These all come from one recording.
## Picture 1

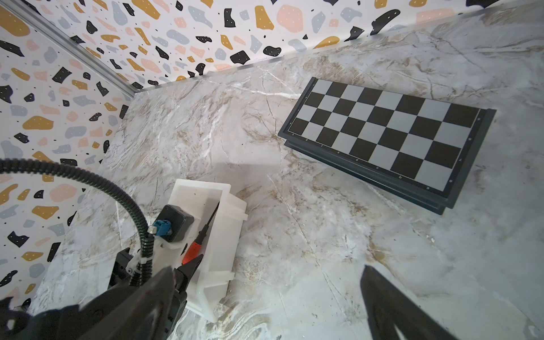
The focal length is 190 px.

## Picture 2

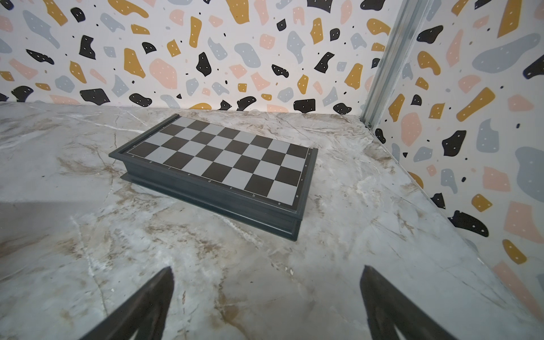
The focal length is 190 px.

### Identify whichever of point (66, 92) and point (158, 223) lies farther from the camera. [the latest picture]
point (66, 92)

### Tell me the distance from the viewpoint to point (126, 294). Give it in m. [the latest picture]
0.163 m

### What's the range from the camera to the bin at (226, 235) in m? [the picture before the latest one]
0.295 m

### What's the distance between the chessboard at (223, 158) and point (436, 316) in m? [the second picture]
0.257 m

